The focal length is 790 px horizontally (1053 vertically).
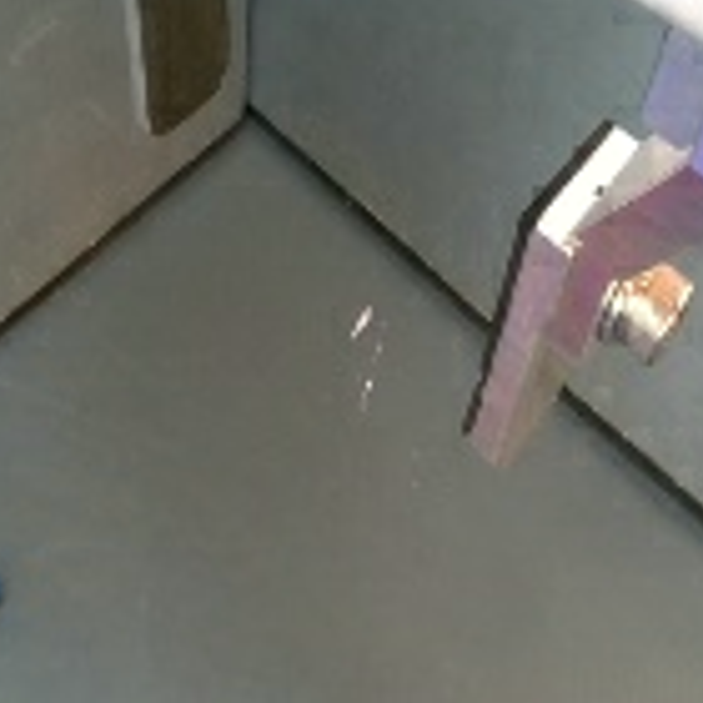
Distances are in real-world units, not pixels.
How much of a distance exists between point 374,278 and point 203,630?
0.519ft

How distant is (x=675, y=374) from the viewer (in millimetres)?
342

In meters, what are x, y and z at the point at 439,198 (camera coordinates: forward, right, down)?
(0.389, 0.042, -0.055)

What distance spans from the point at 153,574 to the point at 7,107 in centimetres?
17.9

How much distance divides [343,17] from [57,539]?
243mm

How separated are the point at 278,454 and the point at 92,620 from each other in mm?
94

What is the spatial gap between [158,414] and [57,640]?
87 mm

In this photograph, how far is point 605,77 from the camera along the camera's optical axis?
35.8 cm

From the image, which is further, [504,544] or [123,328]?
[123,328]

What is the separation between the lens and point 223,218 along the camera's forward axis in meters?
0.406

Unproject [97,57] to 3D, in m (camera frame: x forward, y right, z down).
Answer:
(0.382, -0.125, -0.109)

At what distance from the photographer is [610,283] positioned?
114 mm

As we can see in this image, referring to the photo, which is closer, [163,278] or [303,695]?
[303,695]

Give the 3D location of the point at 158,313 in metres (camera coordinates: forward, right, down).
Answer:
(0.373, -0.093, -0.014)

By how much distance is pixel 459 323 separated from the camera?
383mm

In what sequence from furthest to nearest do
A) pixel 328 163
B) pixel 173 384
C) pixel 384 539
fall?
1. pixel 328 163
2. pixel 173 384
3. pixel 384 539

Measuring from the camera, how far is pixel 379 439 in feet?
1.146

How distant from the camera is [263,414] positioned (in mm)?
351

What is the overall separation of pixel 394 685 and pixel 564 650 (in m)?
0.068

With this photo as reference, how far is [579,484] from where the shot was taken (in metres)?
0.346

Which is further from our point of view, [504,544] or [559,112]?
[559,112]

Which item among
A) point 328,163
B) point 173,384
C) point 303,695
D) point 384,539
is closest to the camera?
point 303,695

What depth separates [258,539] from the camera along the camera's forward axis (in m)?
0.321
